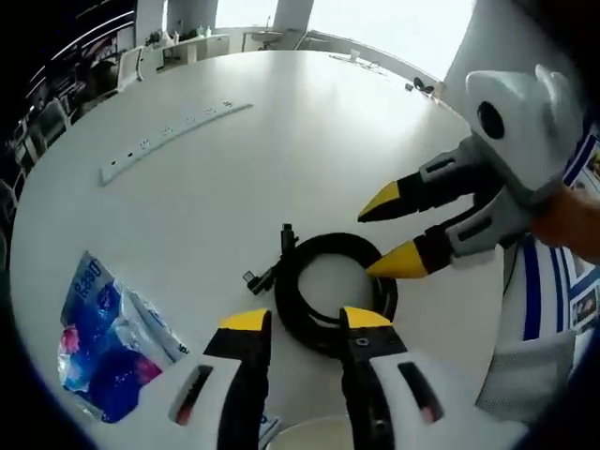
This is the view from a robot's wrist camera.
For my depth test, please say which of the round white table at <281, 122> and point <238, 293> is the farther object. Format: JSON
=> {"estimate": "round white table at <281, 122>"}
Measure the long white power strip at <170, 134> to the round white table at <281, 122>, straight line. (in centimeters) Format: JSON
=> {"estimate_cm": 18.3}
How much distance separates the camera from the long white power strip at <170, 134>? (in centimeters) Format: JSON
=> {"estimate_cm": 23.1}
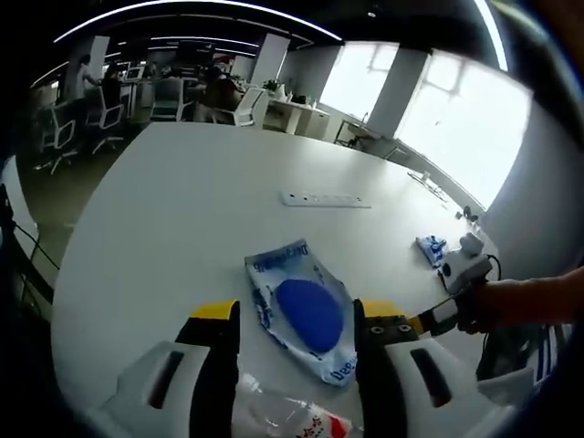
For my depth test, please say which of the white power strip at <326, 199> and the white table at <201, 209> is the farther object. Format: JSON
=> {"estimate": "white power strip"}
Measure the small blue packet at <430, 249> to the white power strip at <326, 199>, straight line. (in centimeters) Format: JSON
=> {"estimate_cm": 33.1}
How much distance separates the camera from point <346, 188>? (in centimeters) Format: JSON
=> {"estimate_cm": 60.5}
